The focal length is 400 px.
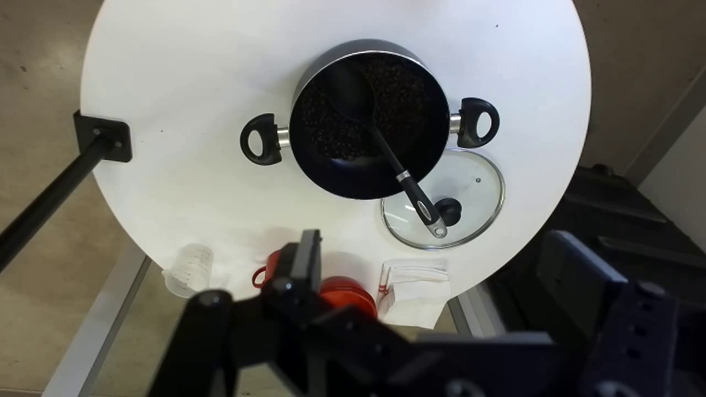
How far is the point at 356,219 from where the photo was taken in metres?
0.818

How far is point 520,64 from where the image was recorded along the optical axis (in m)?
0.664

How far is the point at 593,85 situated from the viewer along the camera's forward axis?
4.956 feet

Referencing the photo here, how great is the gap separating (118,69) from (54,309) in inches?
76.46

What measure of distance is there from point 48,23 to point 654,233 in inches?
80.63

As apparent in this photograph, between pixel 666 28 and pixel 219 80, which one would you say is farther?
pixel 666 28

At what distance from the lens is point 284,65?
0.642 meters

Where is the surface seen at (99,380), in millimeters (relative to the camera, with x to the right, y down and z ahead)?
(-652, 471, 1046)

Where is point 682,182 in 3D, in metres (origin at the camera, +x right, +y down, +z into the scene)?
(1.193, -0.059, 1.466)

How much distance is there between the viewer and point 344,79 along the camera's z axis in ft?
2.118

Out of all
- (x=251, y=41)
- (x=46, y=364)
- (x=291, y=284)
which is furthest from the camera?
(x=46, y=364)

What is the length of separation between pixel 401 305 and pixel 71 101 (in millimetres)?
1318

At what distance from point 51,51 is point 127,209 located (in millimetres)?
901

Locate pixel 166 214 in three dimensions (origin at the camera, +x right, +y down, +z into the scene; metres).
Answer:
(-0.362, 0.031, 0.787)

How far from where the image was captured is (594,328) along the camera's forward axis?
5.07 inches

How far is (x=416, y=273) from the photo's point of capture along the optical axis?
90.9cm

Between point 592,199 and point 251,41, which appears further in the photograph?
point 592,199

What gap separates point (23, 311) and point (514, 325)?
7.478 ft

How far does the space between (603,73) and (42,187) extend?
7.110ft

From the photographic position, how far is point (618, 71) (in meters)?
1.483

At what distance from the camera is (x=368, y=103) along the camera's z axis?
0.667 m

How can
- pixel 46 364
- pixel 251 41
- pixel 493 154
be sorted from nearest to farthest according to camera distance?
pixel 251 41 < pixel 493 154 < pixel 46 364

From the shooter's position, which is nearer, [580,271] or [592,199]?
[580,271]
